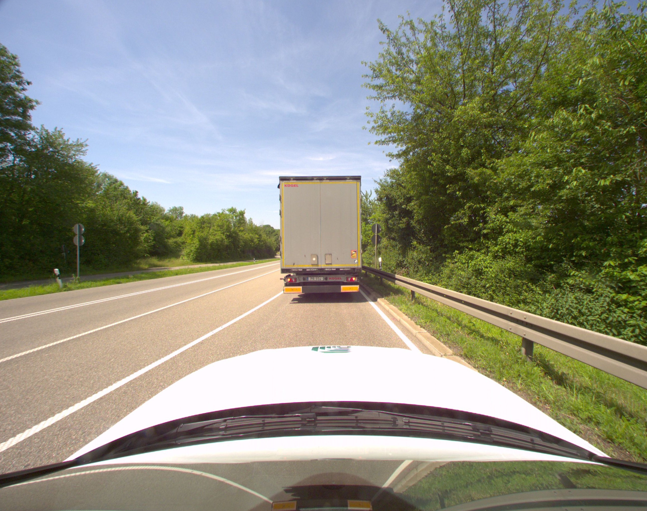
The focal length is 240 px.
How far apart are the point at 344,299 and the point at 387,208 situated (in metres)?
9.61

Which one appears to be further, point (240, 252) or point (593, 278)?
point (240, 252)

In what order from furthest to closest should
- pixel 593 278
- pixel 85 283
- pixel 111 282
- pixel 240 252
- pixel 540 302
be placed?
pixel 240 252 > pixel 85 283 > pixel 111 282 > pixel 540 302 > pixel 593 278

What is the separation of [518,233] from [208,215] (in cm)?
7784

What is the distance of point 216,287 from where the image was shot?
12.0 metres

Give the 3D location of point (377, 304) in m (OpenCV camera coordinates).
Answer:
(1.47, 1.49, 7.24)

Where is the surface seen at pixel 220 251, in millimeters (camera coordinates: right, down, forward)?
(-22073, -606, 49534)

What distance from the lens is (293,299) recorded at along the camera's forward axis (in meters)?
8.10

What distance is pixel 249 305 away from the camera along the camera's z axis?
7.51 meters

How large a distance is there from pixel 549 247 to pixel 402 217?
8865mm

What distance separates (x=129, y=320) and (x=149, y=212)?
4902 centimetres

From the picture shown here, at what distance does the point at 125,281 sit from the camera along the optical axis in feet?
48.2

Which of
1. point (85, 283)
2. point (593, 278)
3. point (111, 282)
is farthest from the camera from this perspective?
point (85, 283)

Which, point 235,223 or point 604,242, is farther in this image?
point 235,223

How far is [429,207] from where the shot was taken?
428 inches

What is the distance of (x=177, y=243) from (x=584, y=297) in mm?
69303

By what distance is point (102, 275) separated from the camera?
67.9 feet

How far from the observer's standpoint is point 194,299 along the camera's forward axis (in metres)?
8.59

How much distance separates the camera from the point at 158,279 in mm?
16981

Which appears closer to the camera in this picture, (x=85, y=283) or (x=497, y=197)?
(x=497, y=197)

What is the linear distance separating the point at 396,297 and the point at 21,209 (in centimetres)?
2453

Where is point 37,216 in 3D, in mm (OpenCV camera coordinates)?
(-20806, -2624, 17347)

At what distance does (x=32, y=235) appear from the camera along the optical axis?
1904cm
